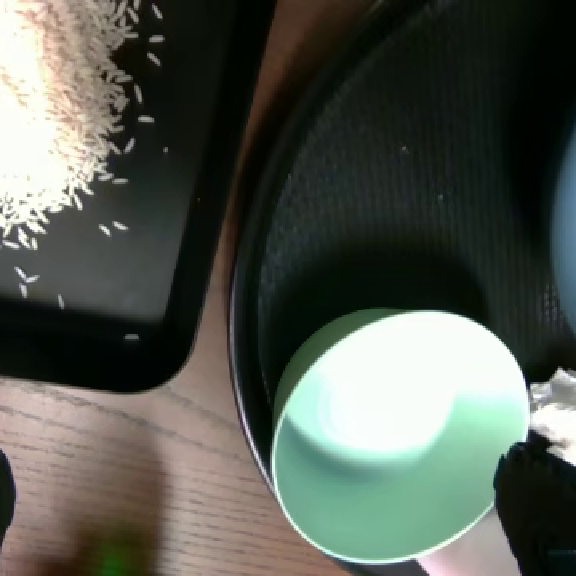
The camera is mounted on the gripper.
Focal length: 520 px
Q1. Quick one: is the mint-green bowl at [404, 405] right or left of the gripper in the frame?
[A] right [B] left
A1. A

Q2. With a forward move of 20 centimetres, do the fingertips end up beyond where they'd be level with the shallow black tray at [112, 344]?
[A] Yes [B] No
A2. A

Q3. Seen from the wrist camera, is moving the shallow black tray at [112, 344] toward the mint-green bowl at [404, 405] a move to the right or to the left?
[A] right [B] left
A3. A

